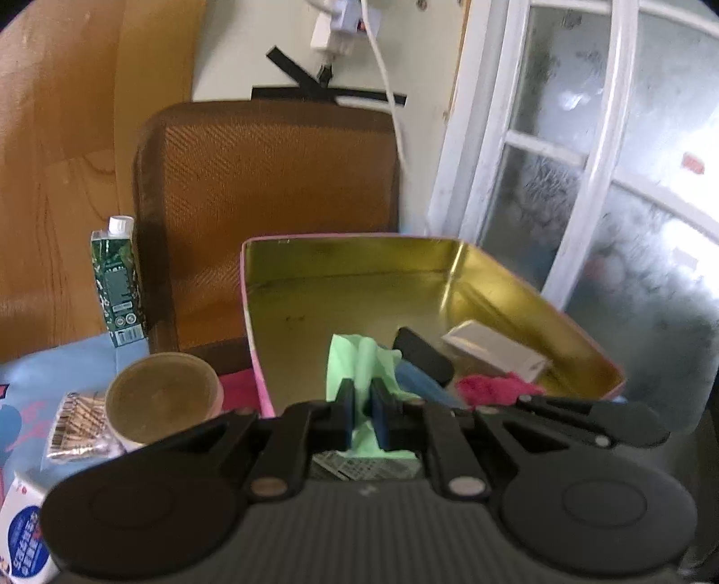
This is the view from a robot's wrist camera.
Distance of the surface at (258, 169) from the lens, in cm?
34.2 cm

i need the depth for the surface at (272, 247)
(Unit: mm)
358 mm

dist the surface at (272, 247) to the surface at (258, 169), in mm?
93 mm

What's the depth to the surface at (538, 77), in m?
0.384 m

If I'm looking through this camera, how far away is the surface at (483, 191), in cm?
52.8 cm

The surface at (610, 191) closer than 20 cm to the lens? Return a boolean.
False

